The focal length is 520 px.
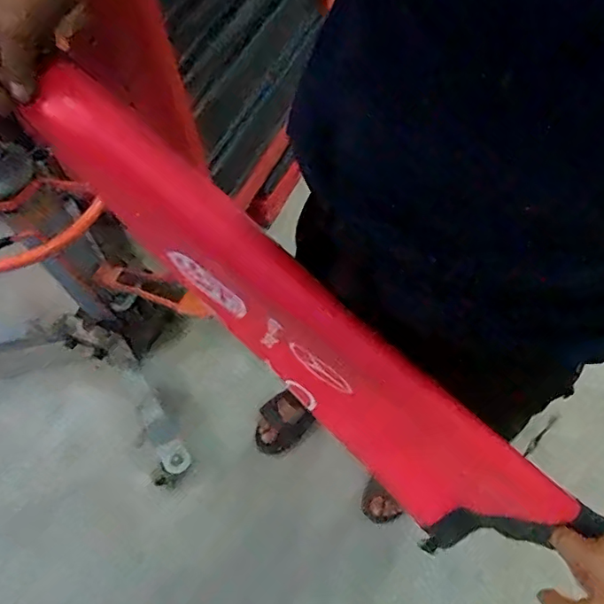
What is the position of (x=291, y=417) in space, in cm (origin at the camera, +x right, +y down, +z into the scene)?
(-2.2, 28.5, 126.2)

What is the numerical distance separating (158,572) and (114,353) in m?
0.533

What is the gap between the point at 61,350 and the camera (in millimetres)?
1372

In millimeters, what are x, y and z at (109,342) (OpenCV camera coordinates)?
(-472, 106, 1345)

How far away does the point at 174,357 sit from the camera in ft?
4.232

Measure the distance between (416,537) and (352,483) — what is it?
0.206m

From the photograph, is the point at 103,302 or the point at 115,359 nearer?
the point at 103,302

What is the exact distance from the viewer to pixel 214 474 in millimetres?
1278

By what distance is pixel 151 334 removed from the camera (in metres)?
1.325

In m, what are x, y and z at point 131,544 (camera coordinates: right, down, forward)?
(-0.393, 0.567, 1.216)

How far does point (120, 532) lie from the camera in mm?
1237

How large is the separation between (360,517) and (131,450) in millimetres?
600

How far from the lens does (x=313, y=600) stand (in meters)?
1.215

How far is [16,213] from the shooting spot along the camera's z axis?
982mm

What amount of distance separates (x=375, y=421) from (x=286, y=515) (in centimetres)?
84.2

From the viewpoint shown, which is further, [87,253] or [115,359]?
[115,359]

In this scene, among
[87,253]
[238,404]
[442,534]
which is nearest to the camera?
[442,534]

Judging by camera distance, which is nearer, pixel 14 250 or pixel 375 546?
pixel 14 250

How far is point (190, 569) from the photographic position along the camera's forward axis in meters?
1.222

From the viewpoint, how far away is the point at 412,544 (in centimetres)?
122.3

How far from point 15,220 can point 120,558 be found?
768mm

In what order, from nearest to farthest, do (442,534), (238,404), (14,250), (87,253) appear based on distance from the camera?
1. (442,534)
2. (14,250)
3. (87,253)
4. (238,404)

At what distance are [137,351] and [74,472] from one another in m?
0.342
